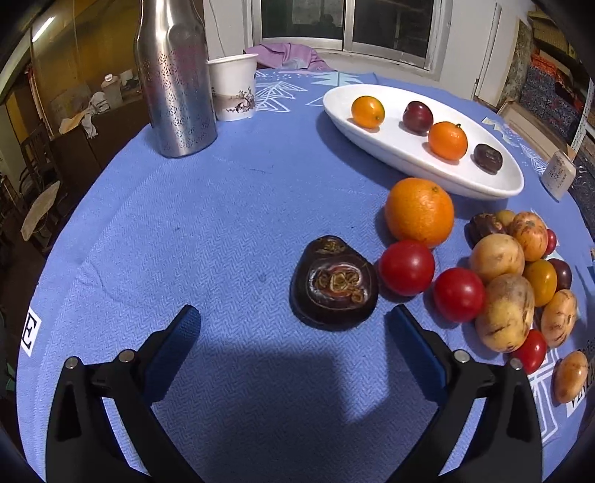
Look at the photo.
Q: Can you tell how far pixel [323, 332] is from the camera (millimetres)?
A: 107 mm
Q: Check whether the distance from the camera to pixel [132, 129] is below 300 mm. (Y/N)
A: N
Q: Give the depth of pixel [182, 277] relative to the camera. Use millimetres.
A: 122 mm
